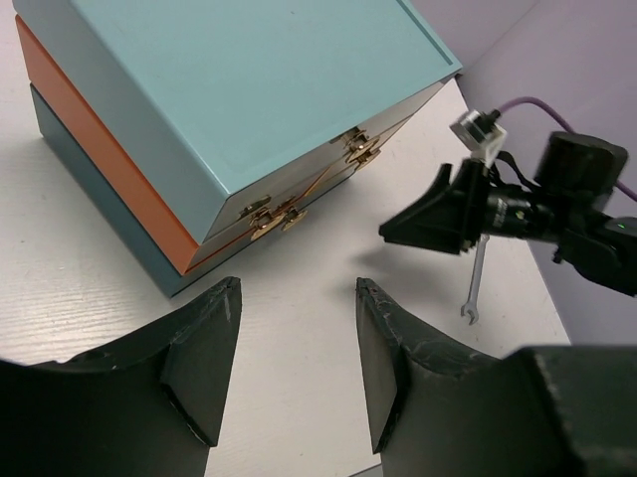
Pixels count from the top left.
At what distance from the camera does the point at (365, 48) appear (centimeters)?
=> 35 cm.
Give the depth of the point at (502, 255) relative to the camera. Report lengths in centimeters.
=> 70 cm.
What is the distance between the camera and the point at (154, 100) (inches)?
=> 9 in.
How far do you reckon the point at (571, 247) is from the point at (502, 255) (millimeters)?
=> 322 mm.
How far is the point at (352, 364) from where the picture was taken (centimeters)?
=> 48 cm.
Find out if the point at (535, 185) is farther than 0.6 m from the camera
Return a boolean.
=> False
